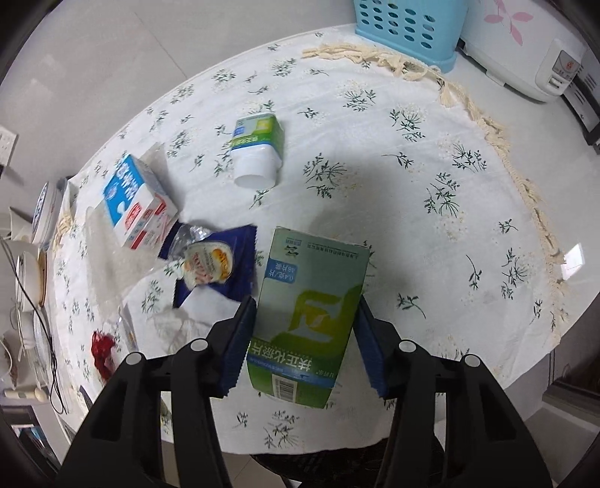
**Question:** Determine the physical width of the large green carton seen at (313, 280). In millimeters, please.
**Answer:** 45 mm.

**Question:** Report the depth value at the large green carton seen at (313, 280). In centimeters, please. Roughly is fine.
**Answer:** 11 cm.

